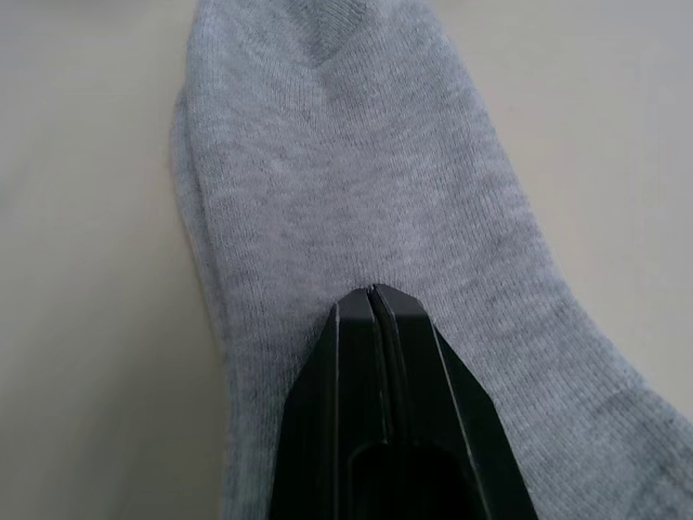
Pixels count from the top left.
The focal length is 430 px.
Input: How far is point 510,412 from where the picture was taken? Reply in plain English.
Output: The distance from the camera to point 510,412 is 80 mm.
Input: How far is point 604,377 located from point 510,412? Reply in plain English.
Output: Straight-line distance, point 604,377 to point 510,412: 19 mm.
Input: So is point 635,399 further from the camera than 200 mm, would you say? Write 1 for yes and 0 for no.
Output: 0
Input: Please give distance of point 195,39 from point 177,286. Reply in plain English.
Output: The segment joining point 195,39 and point 177,286 has a length of 75 mm.
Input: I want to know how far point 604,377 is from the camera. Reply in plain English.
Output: The depth of point 604,377 is 78 mm.
